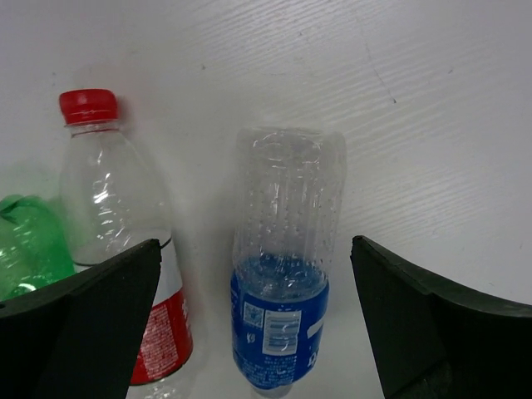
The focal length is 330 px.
**Should the jaws be shifted right to match up with the cap?**
No

**Looking at the image, does the green bottle sit to the right of the end effector?**
No

**How much farther forward along the approach axis is the cap than the fingertips? In centimeters, please. Just the number.**
8.4

**How far ahead of the fingertips, along the gripper's axis, is the green bottle? In centimeters, please. Just the number.**
2.6

